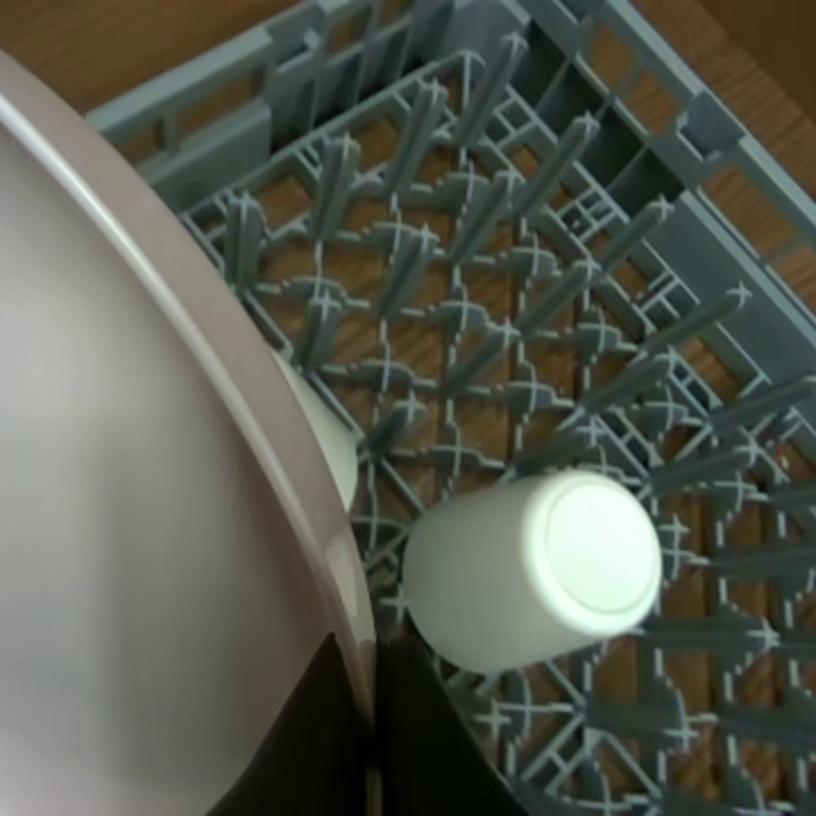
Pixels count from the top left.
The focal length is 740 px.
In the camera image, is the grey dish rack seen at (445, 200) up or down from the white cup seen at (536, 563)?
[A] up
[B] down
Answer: A
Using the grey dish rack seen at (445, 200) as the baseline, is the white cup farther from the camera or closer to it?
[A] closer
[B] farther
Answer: A
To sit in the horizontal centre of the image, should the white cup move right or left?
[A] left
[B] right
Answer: A
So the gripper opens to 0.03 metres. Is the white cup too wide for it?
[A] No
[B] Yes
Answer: B
